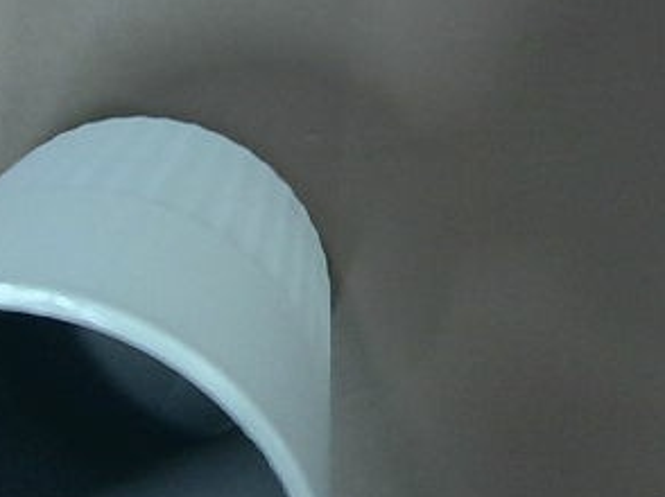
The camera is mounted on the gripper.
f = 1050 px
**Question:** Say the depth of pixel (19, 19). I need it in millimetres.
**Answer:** 206 mm

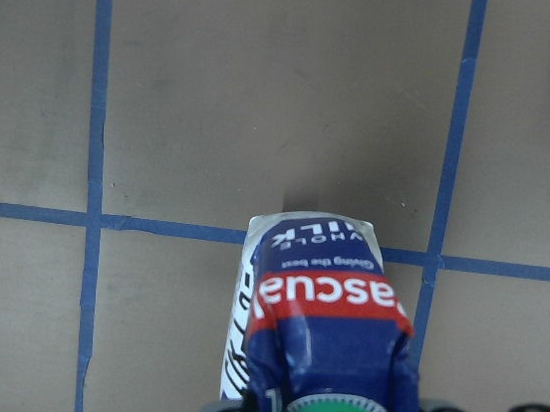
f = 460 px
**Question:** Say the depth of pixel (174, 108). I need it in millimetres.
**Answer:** 307 mm

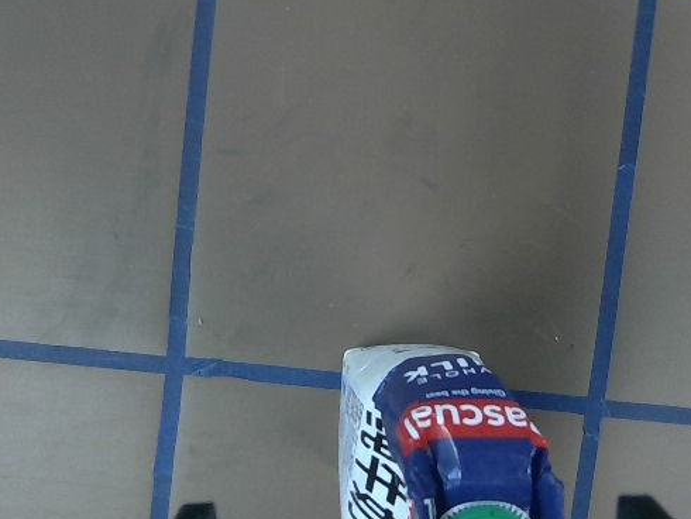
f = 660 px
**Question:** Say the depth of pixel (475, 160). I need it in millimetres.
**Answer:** 358 mm

